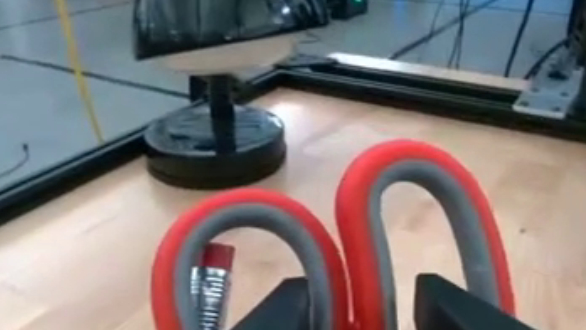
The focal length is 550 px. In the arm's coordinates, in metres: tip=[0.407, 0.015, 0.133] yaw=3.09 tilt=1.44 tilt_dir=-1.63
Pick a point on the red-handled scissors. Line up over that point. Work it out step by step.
Red-handled scissors: at (344, 285)
Where the gripper would land: (357, 292)
Offset right in the picture ≈ -0.003 m
Offset up in the picture ≈ 0.000 m
Picture right, in the arm's axes = (cos(yaw), sin(yaw)) = (cos(3.09), sin(3.09)) = (-0.999, 0.052)
Picture up, in the arm's axes = (-sin(yaw), cos(yaw)) = (-0.052, -0.999)
Move = offset right × picture right + offset up × picture up = -0.003 × (-0.999, 0.052) + 0.000 × (-0.052, -0.999) = (0.003, 0.000) m
Goal = tip + move = (0.407, 0.015) + (0.003, 0.000) = (0.410, 0.015) m
Distance to move = √(0.003² + 0.000²) = 0.003 m
Lined up already (within 0.02 m)? 0.003 < 0.02, so yes
